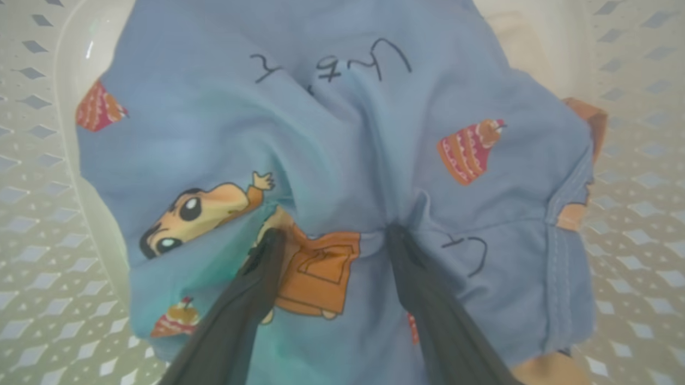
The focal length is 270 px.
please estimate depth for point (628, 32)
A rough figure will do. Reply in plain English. Measured from the camera, point (628, 32) is 9 cm away.
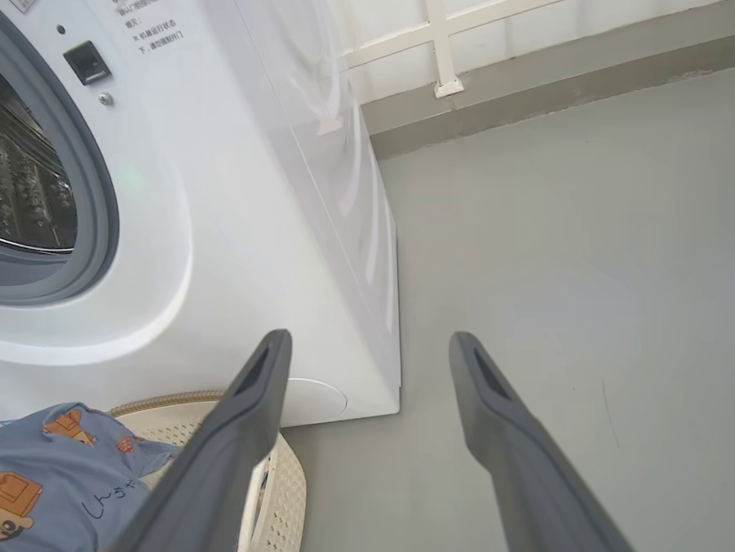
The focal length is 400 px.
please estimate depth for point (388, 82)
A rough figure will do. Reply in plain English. Measured from the camera, point (388, 82) is 102 cm away.
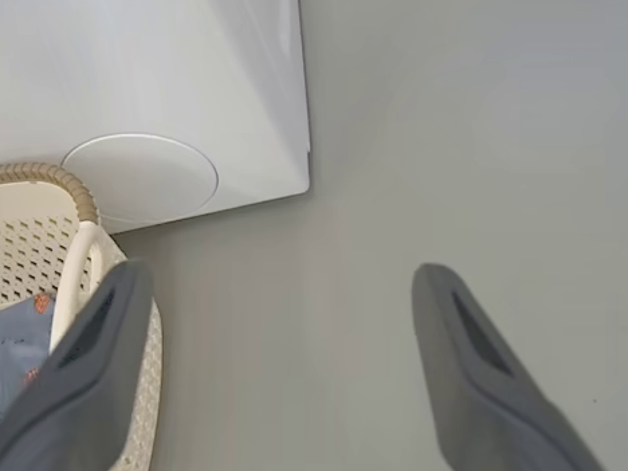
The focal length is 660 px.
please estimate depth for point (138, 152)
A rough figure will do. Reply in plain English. Measured from the camera, point (138, 152) is 41 cm away.
